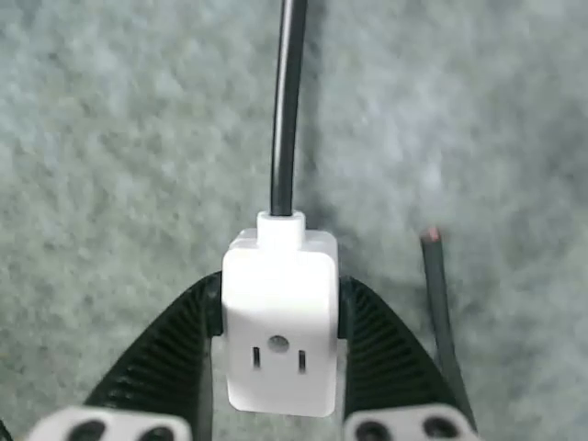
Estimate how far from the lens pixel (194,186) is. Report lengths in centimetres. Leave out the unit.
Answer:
11.7
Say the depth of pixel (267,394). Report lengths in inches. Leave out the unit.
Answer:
4.6
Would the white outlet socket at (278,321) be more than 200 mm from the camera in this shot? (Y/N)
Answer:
N
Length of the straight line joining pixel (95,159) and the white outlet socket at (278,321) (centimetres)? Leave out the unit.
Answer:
6.8
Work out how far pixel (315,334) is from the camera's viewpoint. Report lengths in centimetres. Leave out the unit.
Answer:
10.7
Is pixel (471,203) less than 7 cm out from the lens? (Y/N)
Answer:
N
